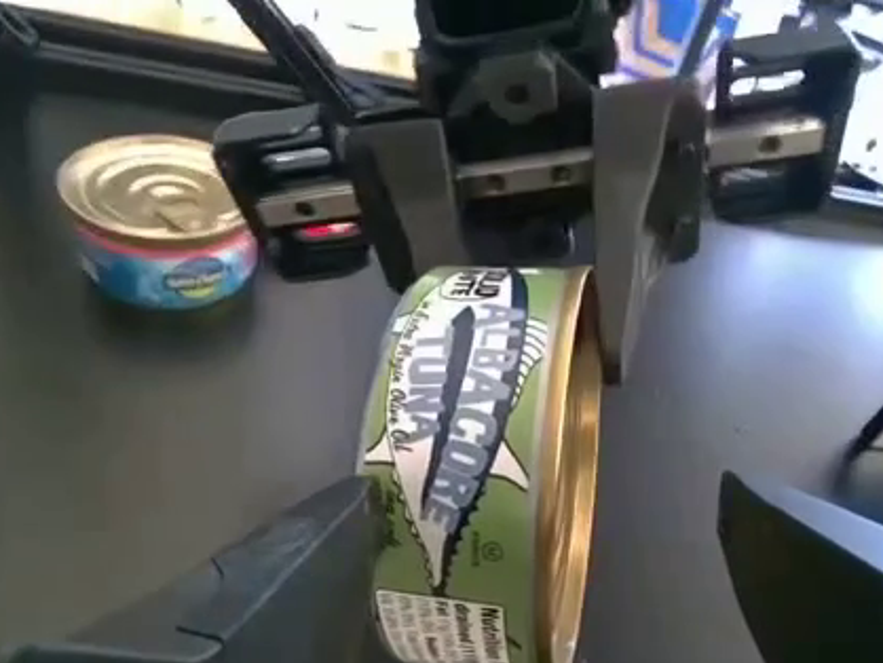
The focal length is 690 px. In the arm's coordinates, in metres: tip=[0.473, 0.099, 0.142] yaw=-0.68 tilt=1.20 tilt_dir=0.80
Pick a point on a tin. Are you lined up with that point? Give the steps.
Tin: pixel (484, 476)
Where the gripper would land if it went straight down: (562, 498)
Gap right in the picture ≈ -0.013 m
Gap up in the picture ≈ 0.000 m
Picture right, in the arm's axes = (cos(yaw), sin(yaw)) = (cos(-0.68), sin(-0.68)) = (0.778, -0.629)
Picture up, in the arm's axes = (-sin(yaw), cos(yaw)) = (0.629, 0.778)
Move = gap right × picture right + gap up × picture up = -0.013 × (0.778, -0.629) + 0.000 × (0.629, 0.778) = (-0.010, 0.008) m
Goal = tip + move = (0.473, 0.099) + (-0.010, 0.008) = (0.463, 0.107) m
Length of the move = √((-0.010)² + 0.008²) = 0.013 m
Lined up (within 0.02 m)? 0.013 < 0.02, so yes
